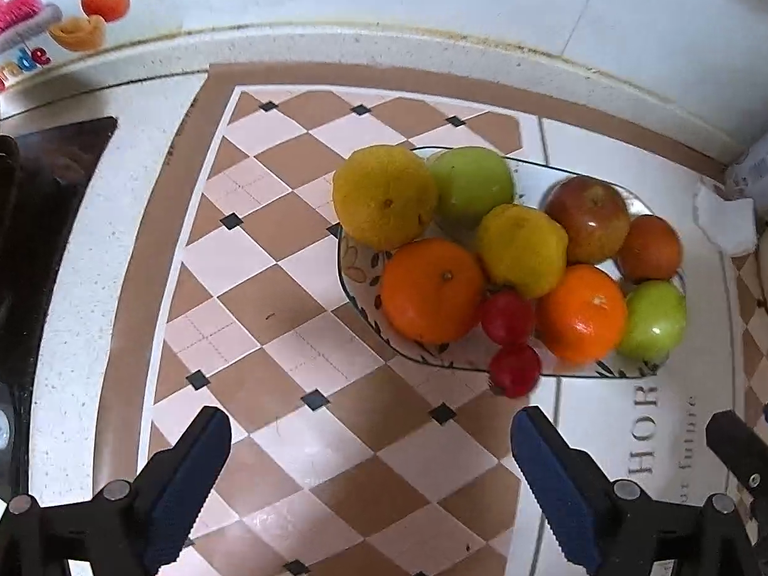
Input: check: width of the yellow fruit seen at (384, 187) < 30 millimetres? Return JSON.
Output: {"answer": false}
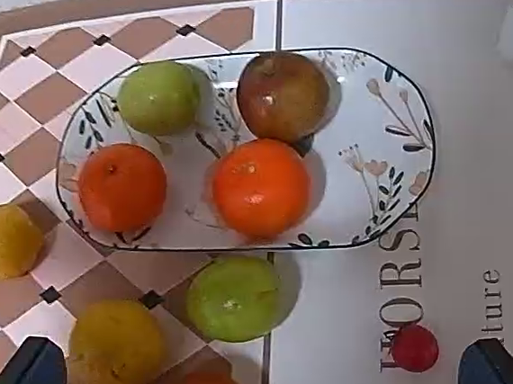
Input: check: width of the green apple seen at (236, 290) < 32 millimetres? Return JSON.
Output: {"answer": false}
